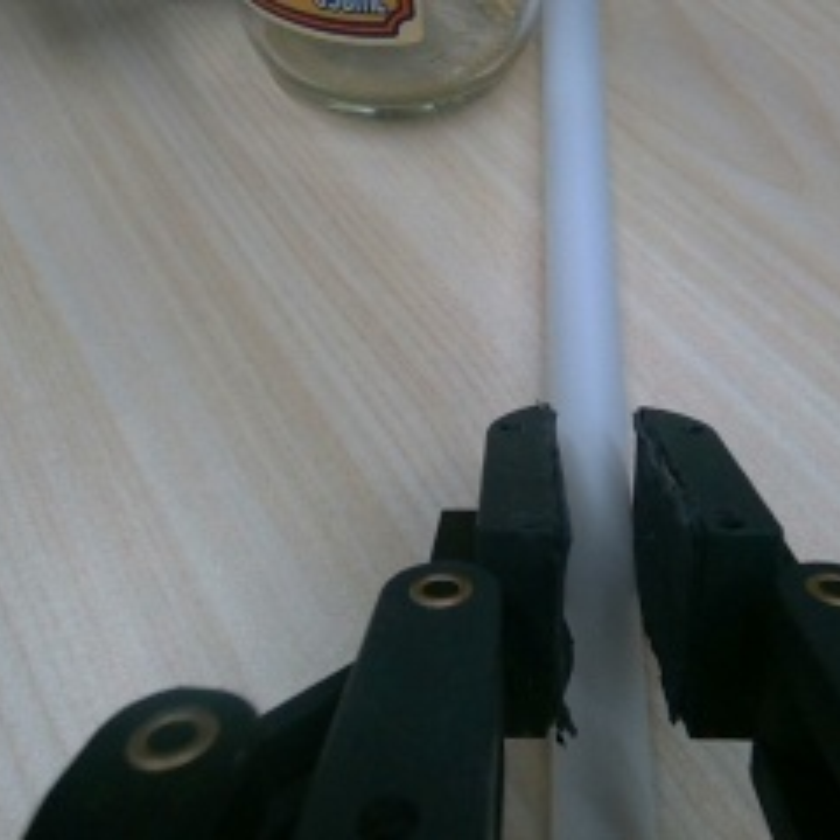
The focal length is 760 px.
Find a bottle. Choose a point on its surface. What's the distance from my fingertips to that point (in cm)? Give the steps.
Where the fingertips would meet: at (587, 463), depth ≈ 11.2 cm
Bottle: at (372, 57), depth ≈ 14.0 cm
Ahead = object depth - fingertip depth = 14.0 - 11.2 = 2.8 cm
Right of the fingertips ≈ -3.7 cm
Down from the fingertips ≈ -7.3 cm
Total distance = sqrt(ahead^2 + right^2 + down^2) = sqrt(2.8^2 + (-3.7)^2 + (-7.3)^2) = 8.6 cm
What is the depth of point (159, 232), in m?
0.139
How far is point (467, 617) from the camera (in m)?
0.065
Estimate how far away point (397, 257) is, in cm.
13.9
